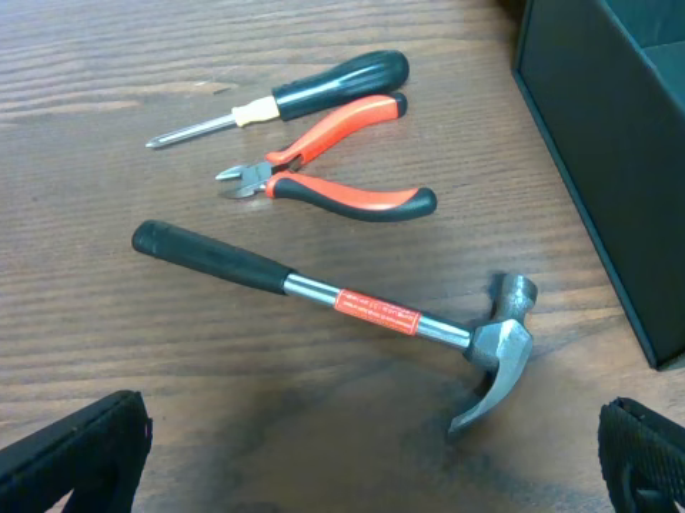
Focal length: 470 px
Stretching a string straight from the camera to each, which of the hammer near x=494, y=344 or the screwdriver near x=374, y=71 needs more string?
The screwdriver.
If the hammer near x=494, y=344 had been mistakenly moved to exactly where the red-handled pliers near x=364, y=205 is, which way would it need to go back in the image, left or right?
Right.
Suppose a leash fixed at the camera lets a toy go as far as the hammer near x=494, y=344 at most. Could the toy get to the screwdriver near x=374, y=71?
No.
Which side of the hammer near x=494, y=344 do I nudge, right or left, so it ends up farther from the middle of the image?
Left.
